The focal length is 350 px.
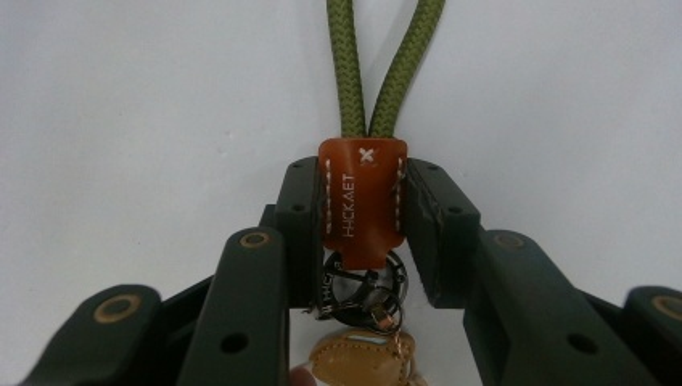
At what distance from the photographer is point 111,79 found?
0.104 metres

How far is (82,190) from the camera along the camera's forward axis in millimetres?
109

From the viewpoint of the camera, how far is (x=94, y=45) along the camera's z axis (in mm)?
102

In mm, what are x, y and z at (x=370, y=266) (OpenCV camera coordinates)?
(8, 20, 93)

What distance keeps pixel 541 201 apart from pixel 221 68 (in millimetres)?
107

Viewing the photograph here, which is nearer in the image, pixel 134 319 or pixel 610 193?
pixel 134 319

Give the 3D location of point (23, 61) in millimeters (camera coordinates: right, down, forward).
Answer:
(-94, -39, 103)

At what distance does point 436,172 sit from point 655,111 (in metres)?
0.078

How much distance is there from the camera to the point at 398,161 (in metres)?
0.089

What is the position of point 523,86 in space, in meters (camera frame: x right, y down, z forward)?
(0.056, -0.032, 0.104)

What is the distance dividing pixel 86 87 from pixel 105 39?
0.051 ft

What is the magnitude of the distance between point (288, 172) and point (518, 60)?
0.250 feet

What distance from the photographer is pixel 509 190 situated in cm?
11.0

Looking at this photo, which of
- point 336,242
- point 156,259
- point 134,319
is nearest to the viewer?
point 134,319

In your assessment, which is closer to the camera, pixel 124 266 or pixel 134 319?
pixel 134 319

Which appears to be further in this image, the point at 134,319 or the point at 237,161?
the point at 237,161

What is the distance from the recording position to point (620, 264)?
11.3 cm

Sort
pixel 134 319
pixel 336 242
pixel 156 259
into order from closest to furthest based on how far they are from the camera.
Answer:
pixel 134 319
pixel 336 242
pixel 156 259

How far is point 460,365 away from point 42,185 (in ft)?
0.490

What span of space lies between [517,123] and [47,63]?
142 mm

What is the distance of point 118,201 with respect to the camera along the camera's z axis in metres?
0.110

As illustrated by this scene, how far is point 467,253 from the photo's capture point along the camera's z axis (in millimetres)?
76

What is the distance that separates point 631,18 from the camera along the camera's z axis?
10.2 centimetres
